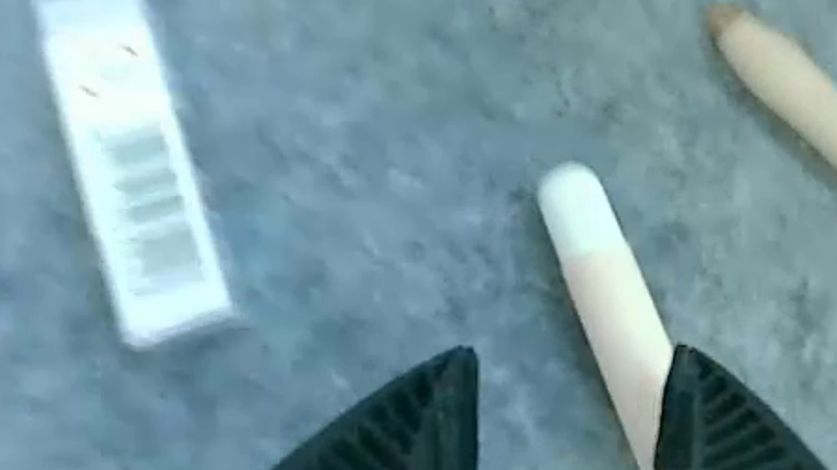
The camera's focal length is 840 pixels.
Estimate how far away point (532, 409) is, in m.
0.130
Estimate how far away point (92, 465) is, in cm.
12.2
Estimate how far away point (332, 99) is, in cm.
14.1
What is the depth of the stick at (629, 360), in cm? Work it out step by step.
Physical size ≈ 1.2 cm
Endpoints: (601, 372), (672, 344)
Size in pixels = √((672 − 601)² + (372 − 344)²) = 76 px
Distance = focal length × physical size / size in pixels = 840 × 1.2 / 76 = 13.3 cm
